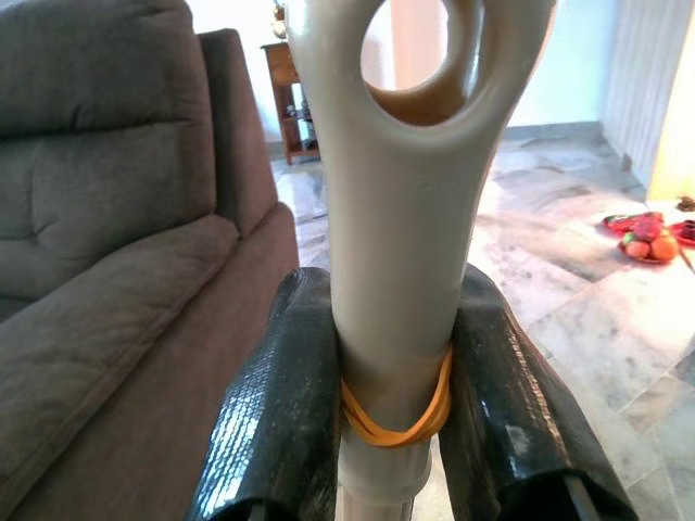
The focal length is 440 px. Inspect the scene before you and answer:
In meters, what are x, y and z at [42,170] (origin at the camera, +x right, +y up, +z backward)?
(-0.593, 0.167, -0.847)

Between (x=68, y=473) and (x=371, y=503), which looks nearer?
(x=371, y=503)

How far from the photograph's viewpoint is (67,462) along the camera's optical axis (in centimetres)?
48.3

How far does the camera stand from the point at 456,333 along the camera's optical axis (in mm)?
73

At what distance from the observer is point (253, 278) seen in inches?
35.94

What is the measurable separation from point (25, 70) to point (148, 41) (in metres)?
0.239

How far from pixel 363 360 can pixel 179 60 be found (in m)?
0.881

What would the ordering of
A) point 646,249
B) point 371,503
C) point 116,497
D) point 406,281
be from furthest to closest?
point 646,249
point 116,497
point 371,503
point 406,281

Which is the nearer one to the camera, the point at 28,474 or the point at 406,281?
the point at 406,281

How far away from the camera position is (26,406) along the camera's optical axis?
1.533ft

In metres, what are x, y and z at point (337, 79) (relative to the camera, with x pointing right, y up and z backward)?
(-0.002, 0.028, -0.070)

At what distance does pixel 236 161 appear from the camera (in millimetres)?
900

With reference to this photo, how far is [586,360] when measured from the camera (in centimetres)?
115.8

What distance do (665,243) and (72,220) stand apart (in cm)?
168.2

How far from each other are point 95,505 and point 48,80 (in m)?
0.721

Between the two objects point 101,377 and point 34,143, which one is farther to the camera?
point 34,143

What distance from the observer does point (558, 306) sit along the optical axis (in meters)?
1.357

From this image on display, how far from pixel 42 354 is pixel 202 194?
1.344 ft

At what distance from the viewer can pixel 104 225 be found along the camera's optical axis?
82.2 centimetres

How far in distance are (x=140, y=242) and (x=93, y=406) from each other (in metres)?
0.365

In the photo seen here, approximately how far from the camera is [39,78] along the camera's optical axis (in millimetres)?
808

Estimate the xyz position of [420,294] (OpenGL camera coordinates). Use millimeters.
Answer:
(9, -5, -62)

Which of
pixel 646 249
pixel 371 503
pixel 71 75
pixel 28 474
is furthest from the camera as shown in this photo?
pixel 646 249
